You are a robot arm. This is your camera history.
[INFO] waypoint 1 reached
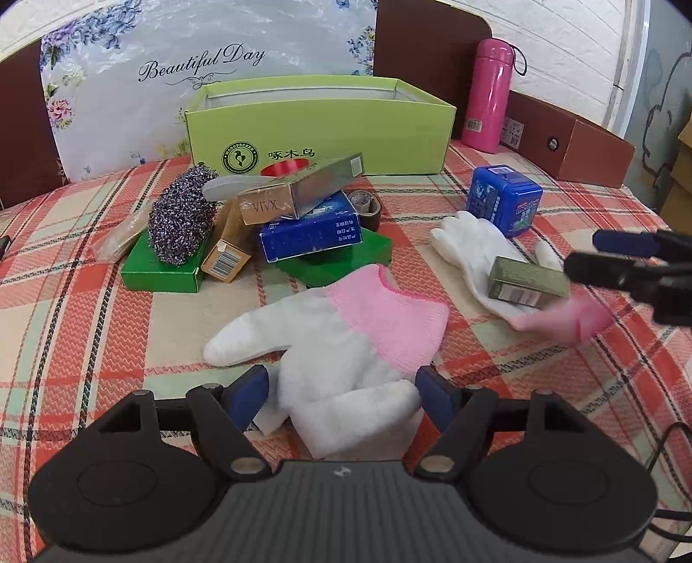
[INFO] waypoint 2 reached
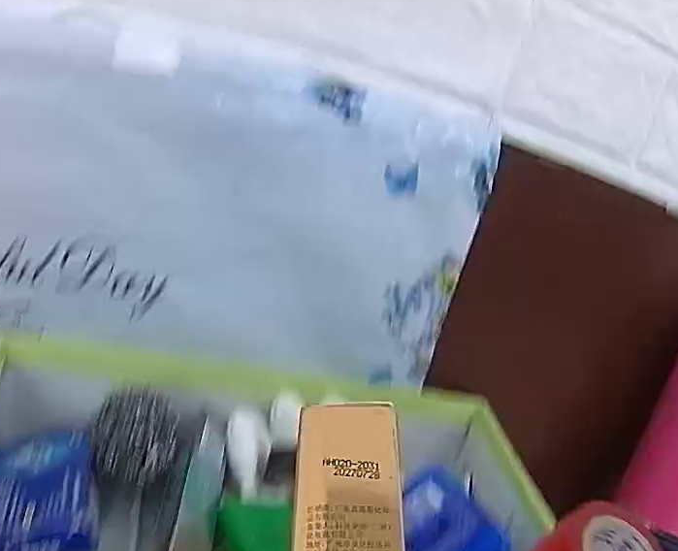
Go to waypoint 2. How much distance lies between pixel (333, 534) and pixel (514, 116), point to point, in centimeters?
Roughly 31.8 centimeters in a straight line.
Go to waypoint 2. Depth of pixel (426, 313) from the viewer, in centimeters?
40.6 centimeters or so.
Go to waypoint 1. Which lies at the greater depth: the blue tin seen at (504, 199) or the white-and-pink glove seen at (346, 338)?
That's the blue tin.
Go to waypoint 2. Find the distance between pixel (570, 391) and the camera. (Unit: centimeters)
It's 45.3 centimeters away.
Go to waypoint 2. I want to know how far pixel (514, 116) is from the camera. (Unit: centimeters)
Estimated at 40.0 centimeters.
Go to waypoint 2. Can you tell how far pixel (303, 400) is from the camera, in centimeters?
Close to 39.3 centimeters.
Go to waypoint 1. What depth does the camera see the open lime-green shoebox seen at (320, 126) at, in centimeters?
Somewhere near 28.3 centimeters.
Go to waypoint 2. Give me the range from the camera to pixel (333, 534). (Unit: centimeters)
About 13.5 centimeters from the camera.
